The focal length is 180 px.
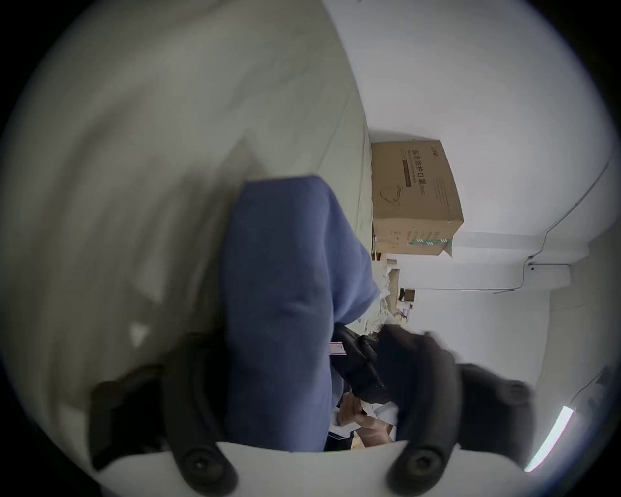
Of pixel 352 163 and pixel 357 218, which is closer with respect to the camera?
pixel 352 163

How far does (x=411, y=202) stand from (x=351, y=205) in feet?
2.162

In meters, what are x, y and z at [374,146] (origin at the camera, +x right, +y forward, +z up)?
(0.415, 1.028, 0.667)

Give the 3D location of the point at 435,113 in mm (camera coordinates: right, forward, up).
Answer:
(705, 691, 772)

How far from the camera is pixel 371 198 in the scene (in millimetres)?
870

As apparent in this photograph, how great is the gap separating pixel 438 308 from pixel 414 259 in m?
1.001

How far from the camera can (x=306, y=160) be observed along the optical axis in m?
0.159

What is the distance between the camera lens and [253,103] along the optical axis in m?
0.084

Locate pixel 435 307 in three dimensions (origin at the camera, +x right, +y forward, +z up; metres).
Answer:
(2.184, 2.652, -1.028)

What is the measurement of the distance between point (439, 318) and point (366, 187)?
315.1 cm

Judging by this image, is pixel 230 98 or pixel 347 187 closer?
pixel 230 98

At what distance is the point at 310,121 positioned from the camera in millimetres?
159

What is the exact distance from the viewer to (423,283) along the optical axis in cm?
283.2

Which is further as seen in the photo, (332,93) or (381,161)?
(381,161)

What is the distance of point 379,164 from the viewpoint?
964 mm

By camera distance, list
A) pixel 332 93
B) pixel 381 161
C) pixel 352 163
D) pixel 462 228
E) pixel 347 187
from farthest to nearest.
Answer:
pixel 462 228, pixel 381 161, pixel 352 163, pixel 347 187, pixel 332 93

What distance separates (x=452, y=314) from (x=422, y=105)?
326.4 cm

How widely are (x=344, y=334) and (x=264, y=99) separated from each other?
219mm

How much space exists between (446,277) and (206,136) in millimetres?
3662

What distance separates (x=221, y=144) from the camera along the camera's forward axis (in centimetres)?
7.2

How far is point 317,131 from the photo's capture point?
17.6 centimetres

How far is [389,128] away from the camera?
0.913 meters

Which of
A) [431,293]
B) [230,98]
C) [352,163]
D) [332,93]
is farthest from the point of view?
[431,293]
